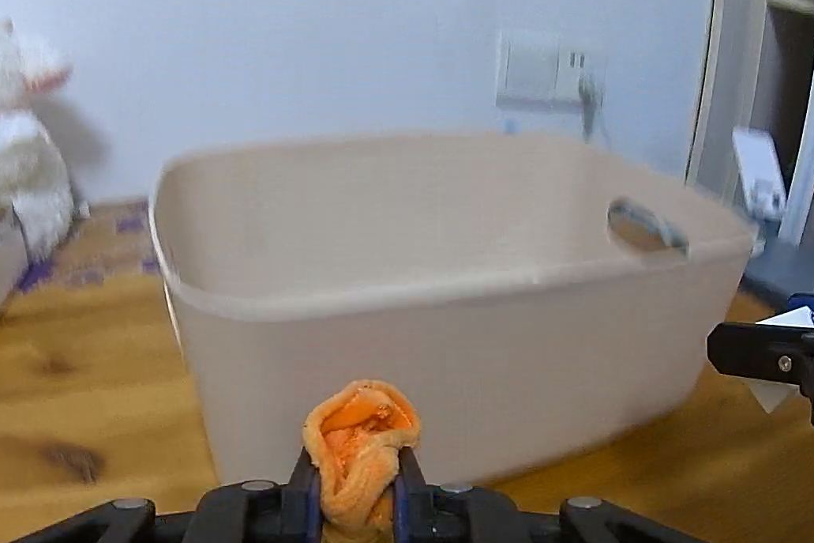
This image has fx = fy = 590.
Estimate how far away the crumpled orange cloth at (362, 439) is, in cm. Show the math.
Physical size ≈ 3.8 cm
Edges: (351, 382), (382, 536)
Size in the image = √((382 - 351)² + (536 - 382)²) = 157 px
Distance from the camera = focal length × physical size / size in the image = 590 × 3.8 / 157 = 14.3 cm
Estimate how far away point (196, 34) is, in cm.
54.0
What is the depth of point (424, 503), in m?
0.108
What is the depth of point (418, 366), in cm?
19.6
